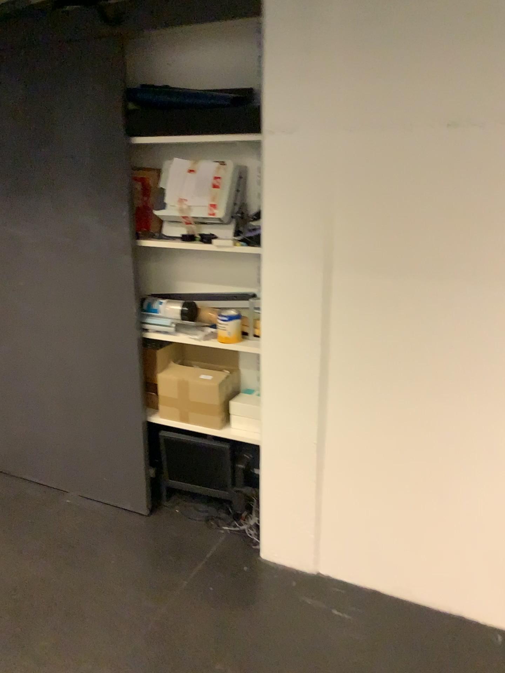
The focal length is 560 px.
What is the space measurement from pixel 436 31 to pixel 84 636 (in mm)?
2221

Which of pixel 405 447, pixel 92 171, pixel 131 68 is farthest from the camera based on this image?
pixel 131 68

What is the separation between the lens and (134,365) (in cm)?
244

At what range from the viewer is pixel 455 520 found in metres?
1.91

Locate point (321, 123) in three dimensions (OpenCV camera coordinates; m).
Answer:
(0.22, -0.65, 1.77)

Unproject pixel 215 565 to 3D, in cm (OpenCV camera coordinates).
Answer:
(-15, 96, 227)

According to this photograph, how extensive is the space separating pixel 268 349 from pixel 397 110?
897 millimetres

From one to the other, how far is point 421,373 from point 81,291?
4.77 ft

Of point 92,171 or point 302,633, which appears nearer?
point 302,633

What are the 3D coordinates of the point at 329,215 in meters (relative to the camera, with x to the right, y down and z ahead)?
(0.25, -0.37, 1.84)

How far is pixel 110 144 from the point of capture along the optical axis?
7.15ft

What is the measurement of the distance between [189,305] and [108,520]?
1069 mm

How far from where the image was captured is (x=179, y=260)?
2.55m

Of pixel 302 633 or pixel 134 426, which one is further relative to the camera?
pixel 134 426

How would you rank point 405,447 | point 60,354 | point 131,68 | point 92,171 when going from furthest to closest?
point 60,354, point 131,68, point 92,171, point 405,447

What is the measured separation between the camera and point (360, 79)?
169 centimetres

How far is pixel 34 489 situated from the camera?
2.83 metres

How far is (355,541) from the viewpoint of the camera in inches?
83.1

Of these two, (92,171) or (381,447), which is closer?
(381,447)

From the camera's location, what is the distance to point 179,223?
7.40 ft

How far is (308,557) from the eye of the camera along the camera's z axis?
2197mm

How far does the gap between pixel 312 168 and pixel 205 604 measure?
160cm

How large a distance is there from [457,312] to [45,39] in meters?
1.86
